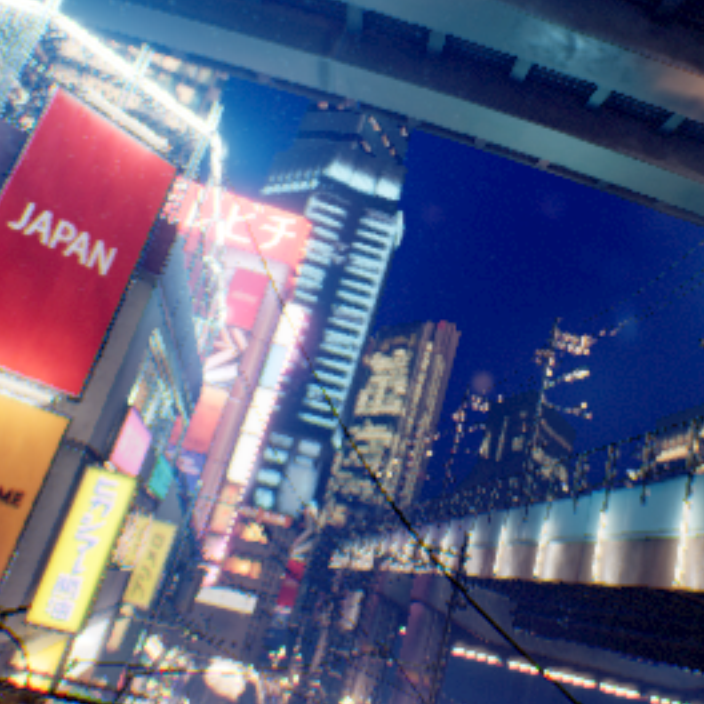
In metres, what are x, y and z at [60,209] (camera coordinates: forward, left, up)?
(14.30, 4.56, 2.39)

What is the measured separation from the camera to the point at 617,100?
90.0ft

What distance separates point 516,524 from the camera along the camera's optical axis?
1299 inches

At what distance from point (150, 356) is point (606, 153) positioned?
1660 cm

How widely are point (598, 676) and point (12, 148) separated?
126 ft

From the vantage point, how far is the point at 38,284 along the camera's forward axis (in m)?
14.2

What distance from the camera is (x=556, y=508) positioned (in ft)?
95.0

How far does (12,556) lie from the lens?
14.4 metres

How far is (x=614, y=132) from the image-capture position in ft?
92.0

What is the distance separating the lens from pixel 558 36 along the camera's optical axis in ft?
75.1

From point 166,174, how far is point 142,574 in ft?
58.0

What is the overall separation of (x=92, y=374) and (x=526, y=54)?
15988 millimetres

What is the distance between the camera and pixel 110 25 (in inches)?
1177

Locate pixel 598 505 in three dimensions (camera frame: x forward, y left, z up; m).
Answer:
(25.26, -7.33, -4.37)

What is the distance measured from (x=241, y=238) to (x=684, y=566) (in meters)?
52.3

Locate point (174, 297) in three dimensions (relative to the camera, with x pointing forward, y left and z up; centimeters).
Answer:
(1835, 352, 126)

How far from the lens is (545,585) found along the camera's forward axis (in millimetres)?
32307
